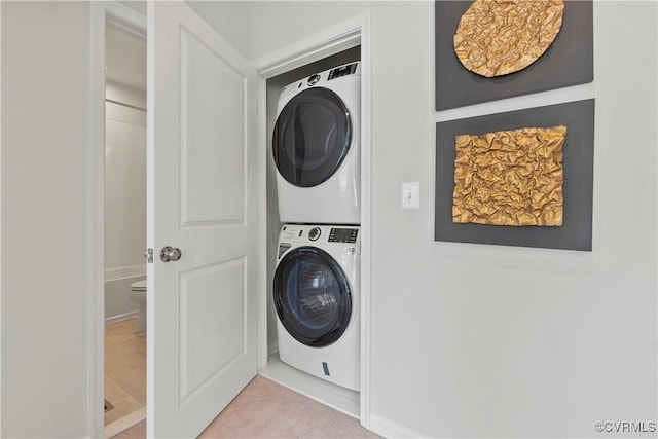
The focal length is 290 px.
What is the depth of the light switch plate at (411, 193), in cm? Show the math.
Edge pixels: (410, 181), (410, 209)
True size: about 11.6 cm
Size in the image = 209 - 181 = 28 px
Depth = focal length * true size / size in the image = 290 * 11.6 / 28 = 120.1 cm
